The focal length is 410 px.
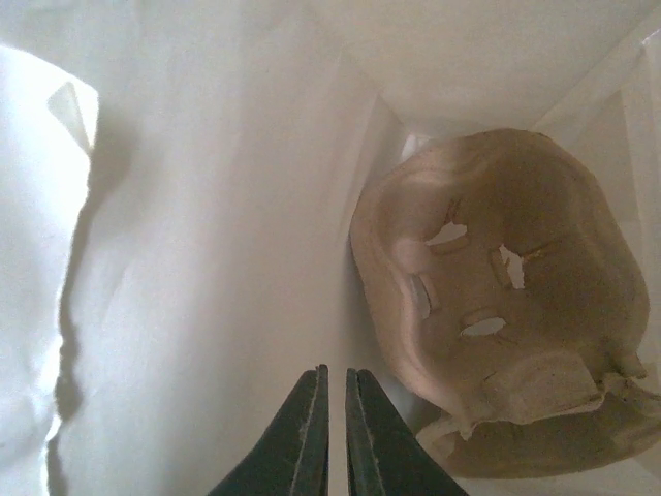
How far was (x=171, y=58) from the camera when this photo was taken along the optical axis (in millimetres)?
175

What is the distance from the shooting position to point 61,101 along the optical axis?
6.26 inches

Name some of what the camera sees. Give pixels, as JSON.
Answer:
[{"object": "brown cardboard cup carrier", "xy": [506, 321]}]

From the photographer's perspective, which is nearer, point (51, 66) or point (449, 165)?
point (51, 66)

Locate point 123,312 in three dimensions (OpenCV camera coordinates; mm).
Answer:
(-85, 26, 167)

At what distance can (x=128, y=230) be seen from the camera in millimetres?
169

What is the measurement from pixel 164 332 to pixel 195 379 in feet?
0.084

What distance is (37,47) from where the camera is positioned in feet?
0.512

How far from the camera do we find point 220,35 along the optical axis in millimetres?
184

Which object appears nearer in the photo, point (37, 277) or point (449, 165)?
point (37, 277)

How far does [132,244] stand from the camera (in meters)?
0.169

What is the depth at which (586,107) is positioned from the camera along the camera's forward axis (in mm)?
200

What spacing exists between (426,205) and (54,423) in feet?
0.647

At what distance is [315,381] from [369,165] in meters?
0.161

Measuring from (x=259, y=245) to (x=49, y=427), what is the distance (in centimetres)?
11.2

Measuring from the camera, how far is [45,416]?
15.6 centimetres

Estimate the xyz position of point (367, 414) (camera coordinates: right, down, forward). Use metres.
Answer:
(0.007, 0.029, 0.071)
